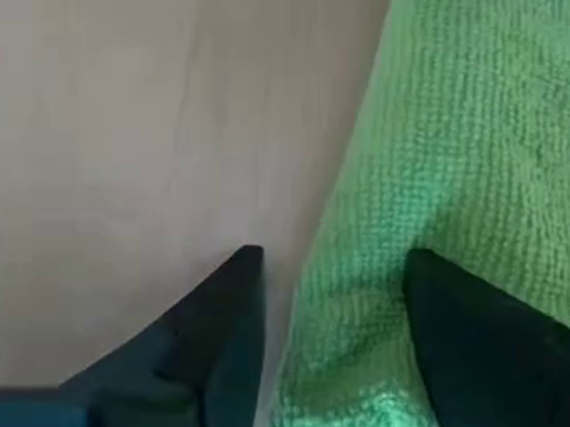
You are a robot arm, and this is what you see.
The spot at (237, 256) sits 9.8 cm from the camera.
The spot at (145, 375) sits 6.1 cm from the camera.
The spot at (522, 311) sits 7.9 cm from the camera.
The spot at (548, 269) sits 10.5 cm from the camera.
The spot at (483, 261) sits 10.4 cm from the camera.
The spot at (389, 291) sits 10.6 cm from the camera.
